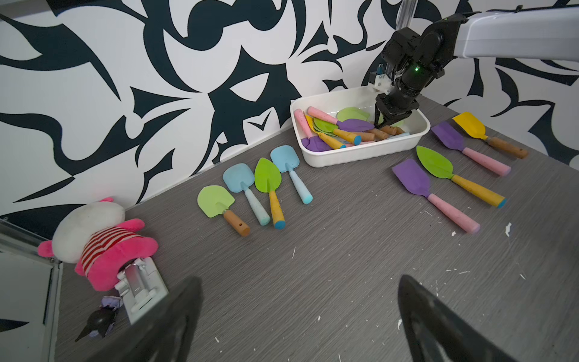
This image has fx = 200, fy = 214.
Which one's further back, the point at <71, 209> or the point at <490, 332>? the point at <71, 209>
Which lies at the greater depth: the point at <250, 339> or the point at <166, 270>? the point at <166, 270>
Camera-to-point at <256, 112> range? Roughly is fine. 61 centimetres
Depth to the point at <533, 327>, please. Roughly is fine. 33 centimetres
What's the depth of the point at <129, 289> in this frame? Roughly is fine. 38 centimetres
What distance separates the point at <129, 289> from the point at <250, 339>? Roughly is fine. 25 centimetres
